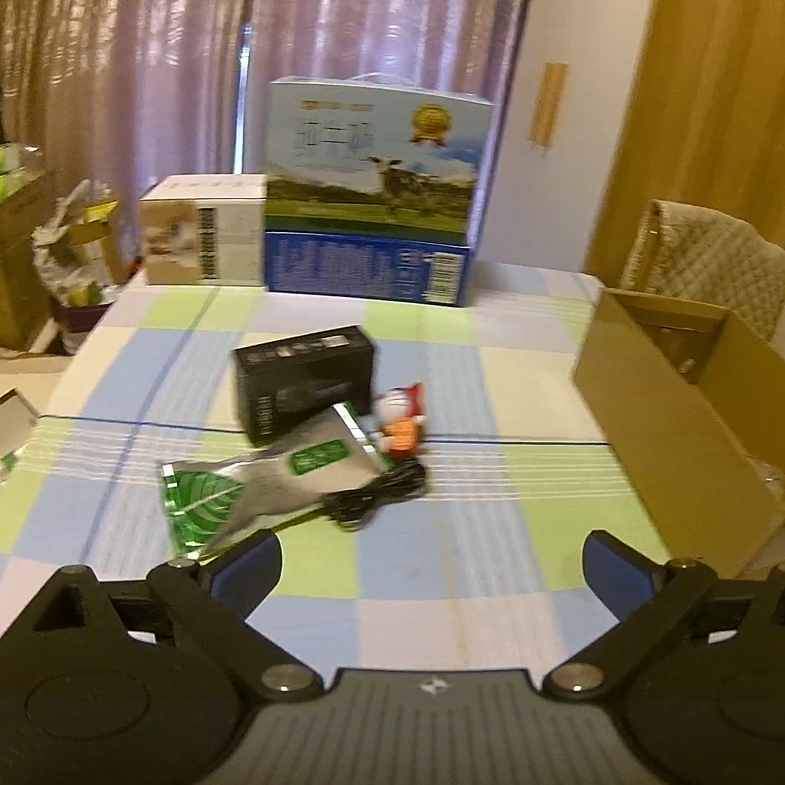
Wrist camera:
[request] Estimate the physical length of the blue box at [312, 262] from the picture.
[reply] 278 millimeters
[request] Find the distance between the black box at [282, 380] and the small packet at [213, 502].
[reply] 124 millimeters
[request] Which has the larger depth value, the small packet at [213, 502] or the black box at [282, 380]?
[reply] the black box
